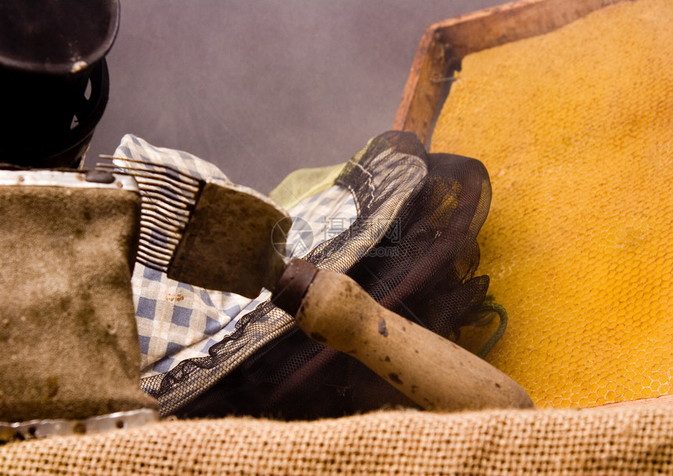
For the log: distance between the wooden tool handle at (401, 350) and the wooden handled hive tool at (304, 290)?
a: 0.05 m
b: 0.02 m
c: 0.10 m
d: 0.01 m
a
What's the depth to the wooden handled hive tool?
a: 0.16 m
b: 0.30 m
b
What is the true 3D distance from pixel (451, 215) to pixel (514, 226)?
a: 0.12 m
b: 0.02 m
c: 0.04 m
d: 0.07 m
d
nearer the camera? the wooden tool handle or pixel (451, 215)
a: the wooden tool handle
b: pixel (451, 215)
a
the depth at pixel (514, 226)?
a: 0.44 m
b: 0.22 m
a
Range to pixel (493, 249)?
a: 0.45 m
b: 2.15 m
c: 4.73 m
d: 0.98 m
a
For this image, is pixel (572, 294) less than 0.2 m away from the camera?
a: No
b: Yes
a
How much is the distance from pixel (572, 294) to pixel (493, 249)?
a: 0.18 m
b: 0.32 m
c: 0.06 m
d: 0.10 m
c
